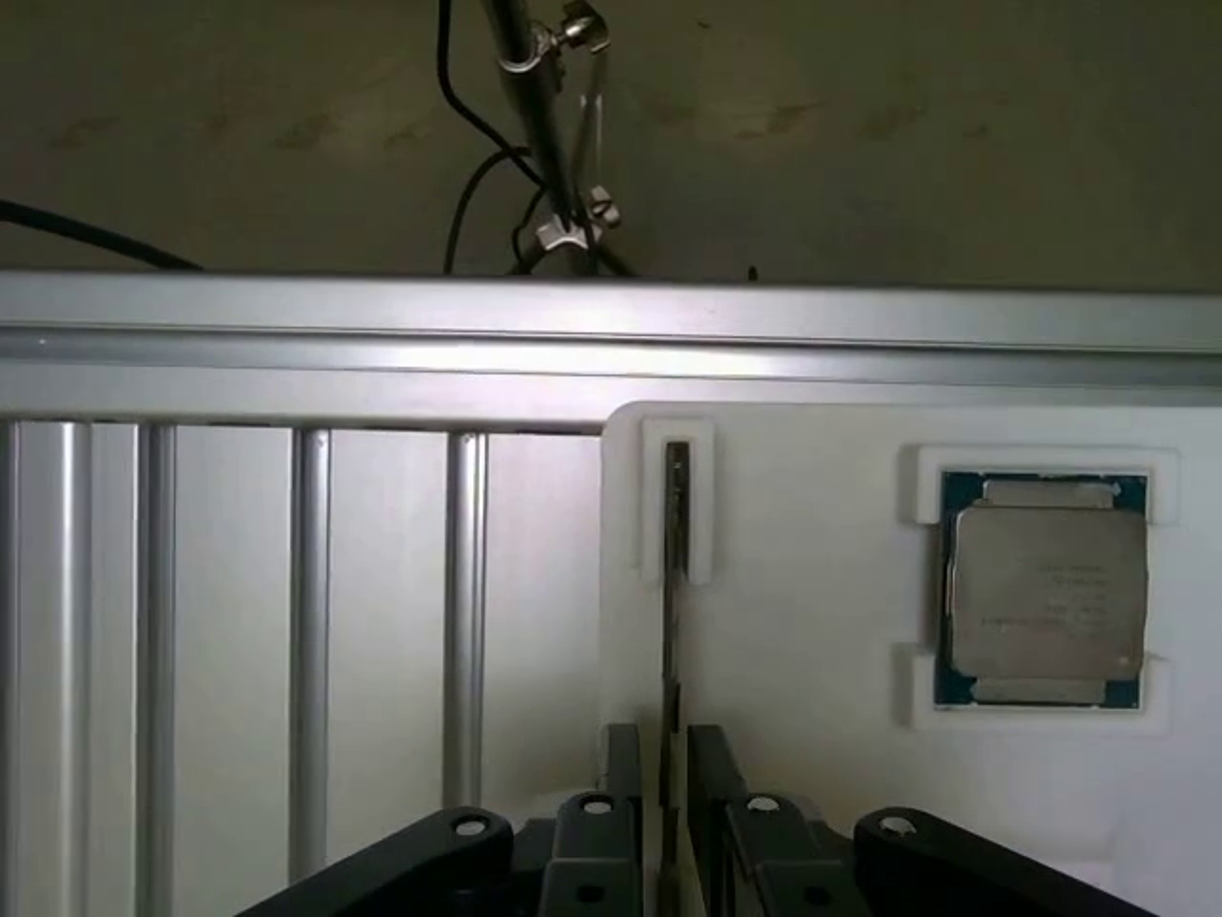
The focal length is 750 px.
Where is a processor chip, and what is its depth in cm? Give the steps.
Position in the image: (1041, 625)
Edge pixels: (1040, 704), (1045, 479)
Apparent span = sqrt((1045 - 1040)^2 + (704 - 479)^2) = 225 px
Actual span: about 5.0 cm
Distance = focal length * actual span / apparent span = 750 * 5.0 / 225 = 16.7 cm
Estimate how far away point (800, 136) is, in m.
1.03
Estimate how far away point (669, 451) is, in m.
0.16
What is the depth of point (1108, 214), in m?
1.03
